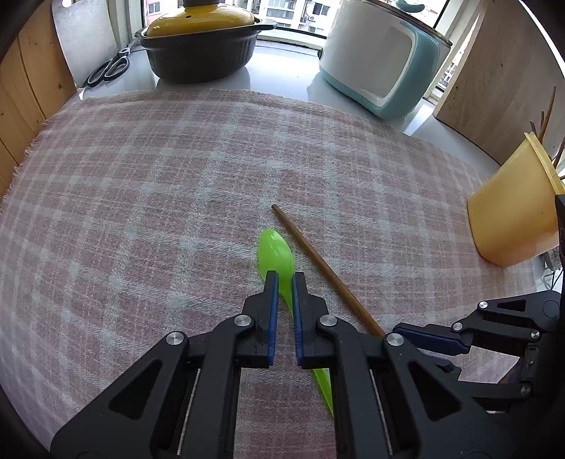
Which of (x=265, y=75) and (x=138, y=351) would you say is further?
(x=265, y=75)

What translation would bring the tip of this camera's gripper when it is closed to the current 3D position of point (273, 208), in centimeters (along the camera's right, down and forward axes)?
(-0.7, -4.5, 2.6)

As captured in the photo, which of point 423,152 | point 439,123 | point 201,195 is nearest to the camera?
point 201,195

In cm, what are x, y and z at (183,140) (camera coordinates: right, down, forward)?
(-9.0, -7.4, 17.2)

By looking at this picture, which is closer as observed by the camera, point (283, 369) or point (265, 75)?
point (283, 369)

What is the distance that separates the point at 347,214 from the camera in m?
0.167

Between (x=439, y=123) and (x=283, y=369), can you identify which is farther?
(x=439, y=123)

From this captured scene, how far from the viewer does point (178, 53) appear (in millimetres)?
165

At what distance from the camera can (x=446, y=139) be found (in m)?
0.283

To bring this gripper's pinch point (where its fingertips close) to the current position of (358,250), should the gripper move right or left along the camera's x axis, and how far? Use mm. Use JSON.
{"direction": "right", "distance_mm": 57}

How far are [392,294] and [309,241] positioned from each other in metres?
0.077

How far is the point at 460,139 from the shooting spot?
31.0 centimetres

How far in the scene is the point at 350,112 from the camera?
9.35 inches

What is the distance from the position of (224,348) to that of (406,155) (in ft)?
0.859

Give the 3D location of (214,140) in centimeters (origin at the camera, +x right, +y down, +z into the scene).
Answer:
(-6.1, -7.3, 17.7)

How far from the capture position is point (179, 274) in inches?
4.94

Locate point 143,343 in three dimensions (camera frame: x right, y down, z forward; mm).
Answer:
(-88, 76, 101)

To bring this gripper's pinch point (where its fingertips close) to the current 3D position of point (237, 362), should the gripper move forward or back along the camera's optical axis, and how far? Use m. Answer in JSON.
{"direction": "back", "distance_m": 0.065}

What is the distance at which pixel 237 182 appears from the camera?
162 millimetres

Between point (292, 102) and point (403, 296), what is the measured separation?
22.4cm

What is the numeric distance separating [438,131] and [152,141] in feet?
1.403

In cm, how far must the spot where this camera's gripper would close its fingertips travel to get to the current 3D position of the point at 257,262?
2.1

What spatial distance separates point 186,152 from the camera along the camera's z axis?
0.546 feet

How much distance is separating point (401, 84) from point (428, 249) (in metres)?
0.169

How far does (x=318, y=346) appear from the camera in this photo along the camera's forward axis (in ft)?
0.228

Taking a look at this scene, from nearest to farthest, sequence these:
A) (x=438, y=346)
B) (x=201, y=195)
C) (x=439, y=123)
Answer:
(x=438, y=346)
(x=201, y=195)
(x=439, y=123)
